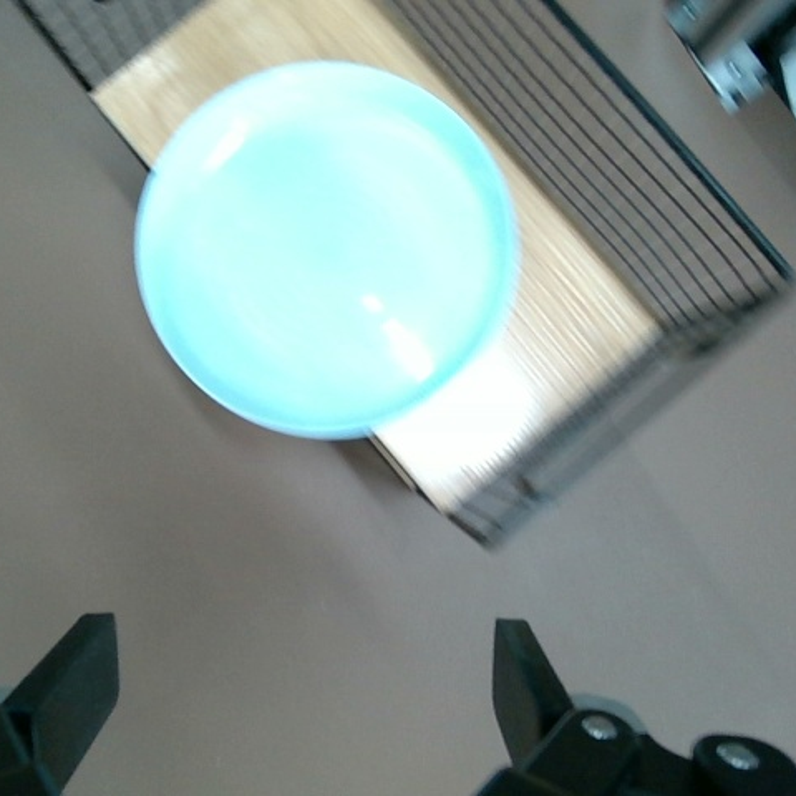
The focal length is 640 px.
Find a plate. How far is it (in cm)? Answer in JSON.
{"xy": [325, 249], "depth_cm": 32.9}
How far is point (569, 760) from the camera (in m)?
0.097
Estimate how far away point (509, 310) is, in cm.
33.0
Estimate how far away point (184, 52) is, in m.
0.338
